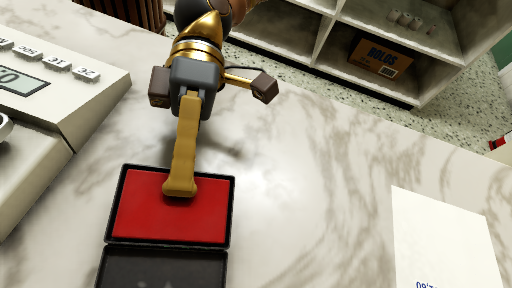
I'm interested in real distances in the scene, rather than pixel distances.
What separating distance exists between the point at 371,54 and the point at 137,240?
1871 millimetres

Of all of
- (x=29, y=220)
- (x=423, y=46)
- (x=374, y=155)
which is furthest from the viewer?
(x=423, y=46)

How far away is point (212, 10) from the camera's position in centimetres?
30.1

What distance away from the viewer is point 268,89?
288 millimetres

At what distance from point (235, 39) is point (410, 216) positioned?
5.541ft

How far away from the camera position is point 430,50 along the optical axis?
4.901 ft

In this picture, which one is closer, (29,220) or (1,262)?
(1,262)

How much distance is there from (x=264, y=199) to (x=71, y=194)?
21.1 cm

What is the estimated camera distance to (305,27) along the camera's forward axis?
1967 millimetres

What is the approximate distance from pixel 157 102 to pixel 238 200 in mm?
145

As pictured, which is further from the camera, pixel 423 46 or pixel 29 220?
pixel 423 46

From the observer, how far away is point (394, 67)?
1.77 m

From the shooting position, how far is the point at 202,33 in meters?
0.29

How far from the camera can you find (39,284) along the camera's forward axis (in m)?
0.24

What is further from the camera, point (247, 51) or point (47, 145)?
point (247, 51)

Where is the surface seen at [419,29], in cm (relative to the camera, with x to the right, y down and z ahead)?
(97.9, -68.6, 159.5)

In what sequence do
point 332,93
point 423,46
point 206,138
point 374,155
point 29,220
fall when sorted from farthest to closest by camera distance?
1. point 332,93
2. point 423,46
3. point 374,155
4. point 206,138
5. point 29,220

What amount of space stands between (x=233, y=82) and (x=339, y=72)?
1.64 m

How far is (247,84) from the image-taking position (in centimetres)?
29.9

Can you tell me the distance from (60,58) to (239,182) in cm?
27.1

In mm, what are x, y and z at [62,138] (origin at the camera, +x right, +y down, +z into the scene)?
(-200, -6, 275)

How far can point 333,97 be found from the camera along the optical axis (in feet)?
5.86

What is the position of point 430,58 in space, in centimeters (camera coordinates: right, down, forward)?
(121.7, -59.6, 185.7)
